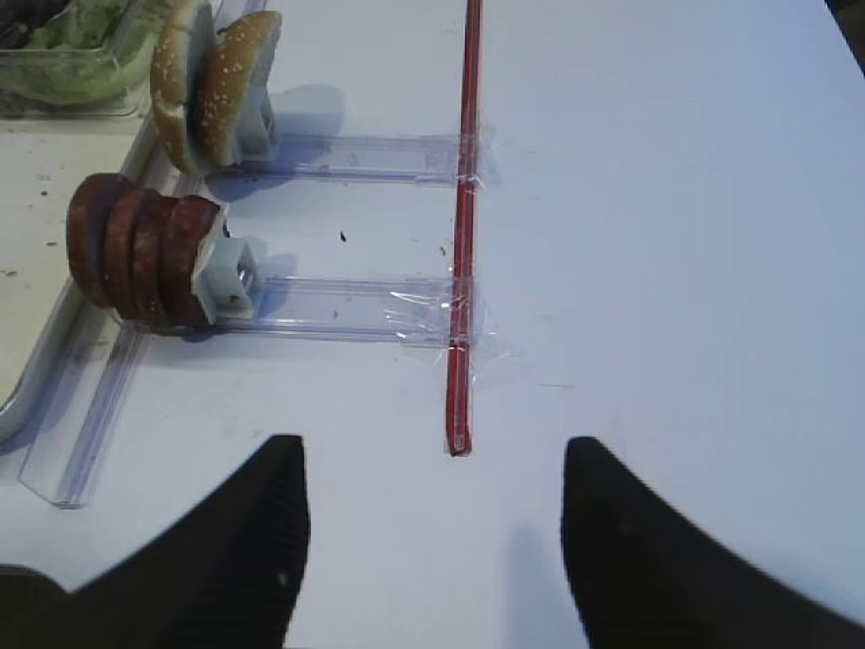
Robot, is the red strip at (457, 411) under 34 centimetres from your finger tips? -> Yep
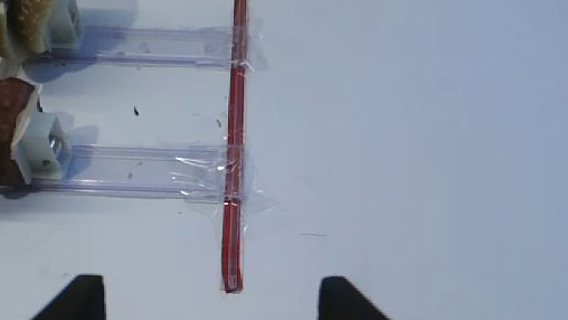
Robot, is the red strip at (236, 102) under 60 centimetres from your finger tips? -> Yep
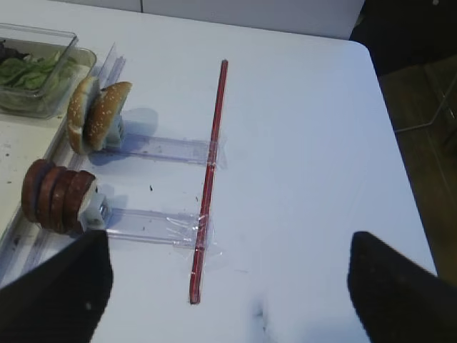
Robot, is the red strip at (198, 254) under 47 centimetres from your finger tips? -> Yep
